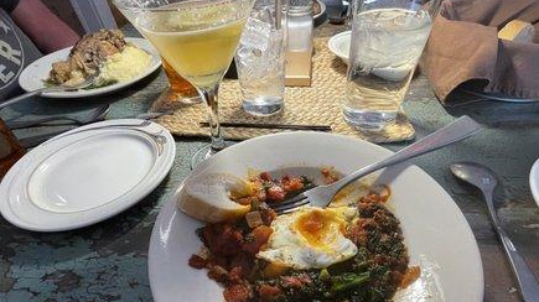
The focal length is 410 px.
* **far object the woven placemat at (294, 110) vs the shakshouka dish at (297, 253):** woven placemat
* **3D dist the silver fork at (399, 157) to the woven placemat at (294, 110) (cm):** 18.0
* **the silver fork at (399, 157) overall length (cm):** 19.8
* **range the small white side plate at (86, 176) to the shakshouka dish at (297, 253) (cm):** 23.7
